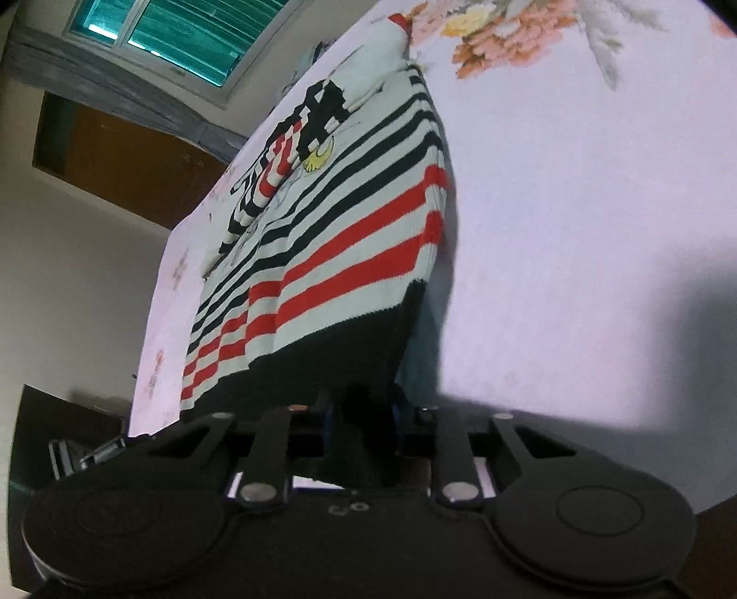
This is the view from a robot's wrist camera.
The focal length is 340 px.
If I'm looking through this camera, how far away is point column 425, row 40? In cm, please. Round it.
It's about 28 cm away.
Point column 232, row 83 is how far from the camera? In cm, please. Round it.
168 cm, roughly.
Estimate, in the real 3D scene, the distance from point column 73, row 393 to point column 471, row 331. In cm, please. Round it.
About 245 cm apart.
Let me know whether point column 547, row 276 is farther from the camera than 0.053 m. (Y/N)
Y
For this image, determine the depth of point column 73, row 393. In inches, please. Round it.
Looks like 62 in.
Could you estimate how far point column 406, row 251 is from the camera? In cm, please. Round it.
Looks like 18 cm.
